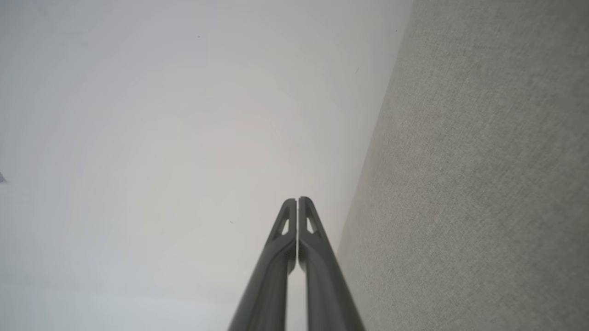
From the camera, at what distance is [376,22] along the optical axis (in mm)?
459

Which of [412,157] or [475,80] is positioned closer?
[475,80]

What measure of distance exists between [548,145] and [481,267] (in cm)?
9.1

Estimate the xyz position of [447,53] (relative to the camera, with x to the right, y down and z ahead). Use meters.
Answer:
(0.144, -0.105, 0.209)

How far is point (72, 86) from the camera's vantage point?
1.511 ft

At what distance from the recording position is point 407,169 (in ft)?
0.84

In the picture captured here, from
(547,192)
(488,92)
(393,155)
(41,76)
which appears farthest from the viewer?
(41,76)

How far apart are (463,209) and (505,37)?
12.5 centimetres

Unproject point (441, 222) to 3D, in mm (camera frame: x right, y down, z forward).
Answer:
(129, 50, 196)

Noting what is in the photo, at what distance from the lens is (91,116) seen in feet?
1.62

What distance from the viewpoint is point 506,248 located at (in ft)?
0.45

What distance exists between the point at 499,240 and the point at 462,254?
34 millimetres

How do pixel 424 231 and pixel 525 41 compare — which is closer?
pixel 525 41

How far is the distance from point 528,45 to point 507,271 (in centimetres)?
14.1

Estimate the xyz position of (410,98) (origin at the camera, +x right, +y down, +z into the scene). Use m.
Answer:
(0.140, -0.080, 0.270)

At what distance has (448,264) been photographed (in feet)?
0.60

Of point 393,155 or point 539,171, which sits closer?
point 539,171

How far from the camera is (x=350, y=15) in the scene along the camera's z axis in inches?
17.73

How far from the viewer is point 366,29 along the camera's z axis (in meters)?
0.46

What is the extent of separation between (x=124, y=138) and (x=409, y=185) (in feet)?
1.95

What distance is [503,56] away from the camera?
0.489 ft

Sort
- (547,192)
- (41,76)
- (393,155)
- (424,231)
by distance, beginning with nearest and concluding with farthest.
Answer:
1. (547,192)
2. (424,231)
3. (393,155)
4. (41,76)

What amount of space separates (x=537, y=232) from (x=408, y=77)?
0.713ft
